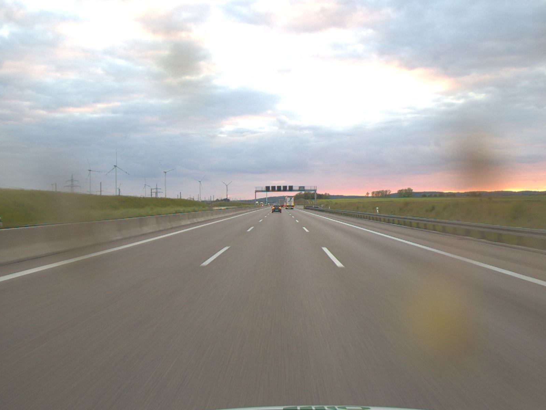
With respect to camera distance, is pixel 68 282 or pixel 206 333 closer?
pixel 206 333

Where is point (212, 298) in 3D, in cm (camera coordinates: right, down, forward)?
(-100, 146, 910)

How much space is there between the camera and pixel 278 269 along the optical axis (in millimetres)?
12879

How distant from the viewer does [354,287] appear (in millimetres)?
10141

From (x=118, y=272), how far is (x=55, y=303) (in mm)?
3683

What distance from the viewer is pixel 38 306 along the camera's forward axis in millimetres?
8302

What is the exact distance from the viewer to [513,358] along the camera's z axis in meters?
5.47

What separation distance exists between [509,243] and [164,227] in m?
18.8

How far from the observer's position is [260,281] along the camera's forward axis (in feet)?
35.9

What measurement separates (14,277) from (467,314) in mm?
8904

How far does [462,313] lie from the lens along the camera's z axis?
7.75 meters

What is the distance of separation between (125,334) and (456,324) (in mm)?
4128

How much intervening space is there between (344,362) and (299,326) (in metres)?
1.60

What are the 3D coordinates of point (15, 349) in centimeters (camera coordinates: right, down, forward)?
(-266, 142, 583)

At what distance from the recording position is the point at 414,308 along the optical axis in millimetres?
8068

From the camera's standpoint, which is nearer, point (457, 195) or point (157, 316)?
point (157, 316)

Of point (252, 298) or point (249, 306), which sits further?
point (252, 298)

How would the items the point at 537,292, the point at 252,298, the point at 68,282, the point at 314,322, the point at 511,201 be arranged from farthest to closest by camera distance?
1. the point at 511,201
2. the point at 68,282
3. the point at 537,292
4. the point at 252,298
5. the point at 314,322

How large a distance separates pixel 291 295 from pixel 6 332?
4304 mm

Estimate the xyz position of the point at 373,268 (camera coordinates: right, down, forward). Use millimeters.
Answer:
(2409, 1447, 13111)

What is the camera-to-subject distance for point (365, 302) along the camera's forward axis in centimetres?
851

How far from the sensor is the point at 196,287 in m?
10.1

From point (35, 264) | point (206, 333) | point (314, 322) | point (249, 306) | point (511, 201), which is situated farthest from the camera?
point (511, 201)
